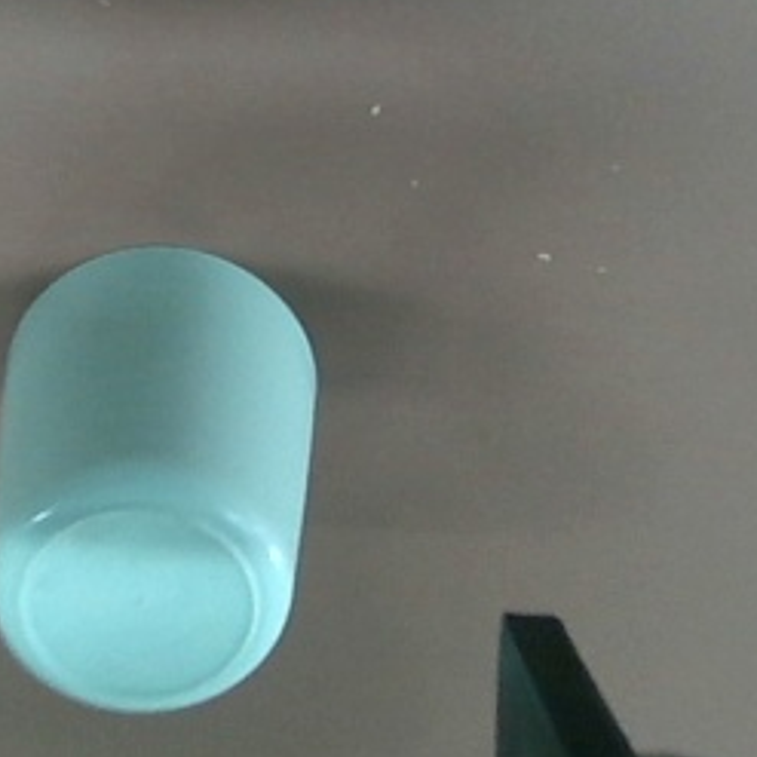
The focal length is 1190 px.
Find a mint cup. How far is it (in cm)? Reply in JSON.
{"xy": [151, 479], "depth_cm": 21.1}
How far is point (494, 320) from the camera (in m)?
0.290
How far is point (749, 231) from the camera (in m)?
0.283
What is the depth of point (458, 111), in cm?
27.1
